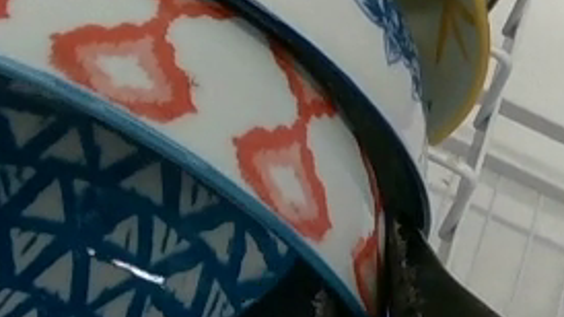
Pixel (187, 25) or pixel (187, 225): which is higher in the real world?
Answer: It's pixel (187, 25).
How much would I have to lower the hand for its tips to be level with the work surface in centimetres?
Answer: The tips are 29.0 centimetres up.
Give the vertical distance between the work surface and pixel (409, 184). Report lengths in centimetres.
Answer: Its height is 30.9 centimetres.
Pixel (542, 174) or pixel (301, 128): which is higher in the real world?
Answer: Pixel (301, 128) is higher.
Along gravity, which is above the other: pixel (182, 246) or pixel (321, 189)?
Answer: It's pixel (321, 189).
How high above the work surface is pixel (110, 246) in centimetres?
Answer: Its height is 25.0 centimetres.
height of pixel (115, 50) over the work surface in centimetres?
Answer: Its height is 33.7 centimetres.
